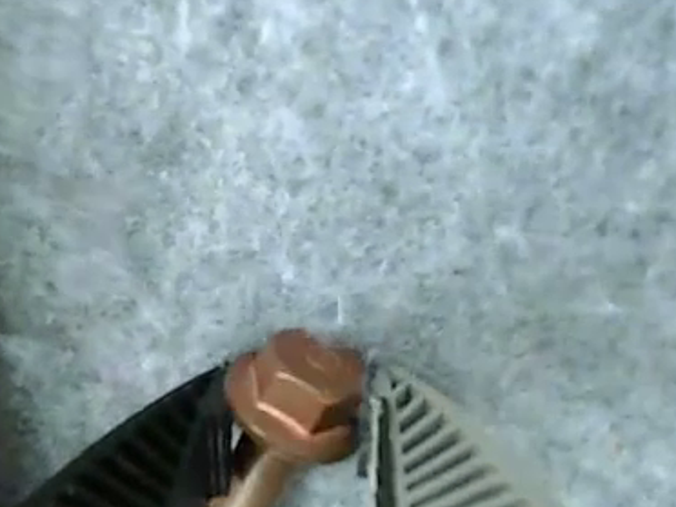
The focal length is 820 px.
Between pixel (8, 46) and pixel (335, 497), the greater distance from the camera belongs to pixel (335, 497).
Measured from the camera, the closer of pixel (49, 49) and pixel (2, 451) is pixel (49, 49).
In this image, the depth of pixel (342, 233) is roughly 10.9 centimeters.
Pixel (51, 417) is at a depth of 11.9 centimeters.
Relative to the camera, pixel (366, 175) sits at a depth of 10.6 centimeters.
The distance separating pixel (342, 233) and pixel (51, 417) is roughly 5.2 centimeters.
